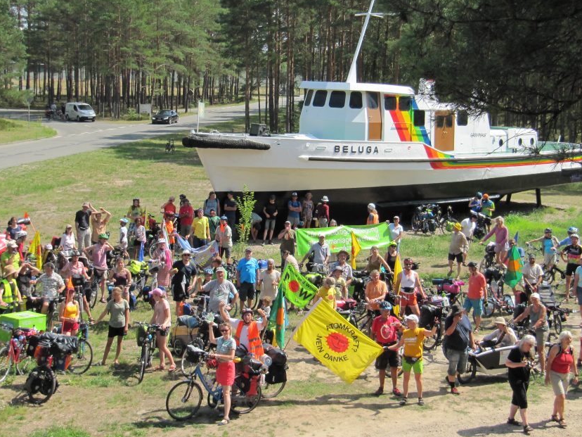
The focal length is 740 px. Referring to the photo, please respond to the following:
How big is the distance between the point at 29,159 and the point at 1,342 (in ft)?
86.9

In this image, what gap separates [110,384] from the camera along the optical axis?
1086 cm

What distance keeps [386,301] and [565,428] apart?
11.7 ft

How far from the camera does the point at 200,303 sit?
1303 centimetres

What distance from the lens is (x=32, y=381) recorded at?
33.4 ft

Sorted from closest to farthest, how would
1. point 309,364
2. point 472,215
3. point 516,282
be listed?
point 309,364 < point 516,282 < point 472,215

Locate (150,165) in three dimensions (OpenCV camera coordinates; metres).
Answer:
(-6.88, -2.61, 36.05)

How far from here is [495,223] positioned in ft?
54.3

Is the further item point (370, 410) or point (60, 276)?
point (60, 276)

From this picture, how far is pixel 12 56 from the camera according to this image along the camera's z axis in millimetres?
66972

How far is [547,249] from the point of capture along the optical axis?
54.1 feet

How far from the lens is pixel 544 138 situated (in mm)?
8921

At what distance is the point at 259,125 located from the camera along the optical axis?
71.5 ft

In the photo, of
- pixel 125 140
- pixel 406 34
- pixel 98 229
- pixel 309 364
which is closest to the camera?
pixel 406 34

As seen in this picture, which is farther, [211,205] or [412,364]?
[211,205]

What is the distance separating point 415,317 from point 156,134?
154ft

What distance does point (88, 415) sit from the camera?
9871mm

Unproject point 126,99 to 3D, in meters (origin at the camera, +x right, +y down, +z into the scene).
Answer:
(-17.12, -12.40, 76.96)

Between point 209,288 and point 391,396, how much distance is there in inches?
143

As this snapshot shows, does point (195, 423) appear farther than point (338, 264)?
No

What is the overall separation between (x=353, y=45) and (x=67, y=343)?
40.4 metres

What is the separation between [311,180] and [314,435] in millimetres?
13240

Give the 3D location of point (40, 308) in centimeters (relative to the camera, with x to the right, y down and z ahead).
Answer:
(-426, 153, 1258)
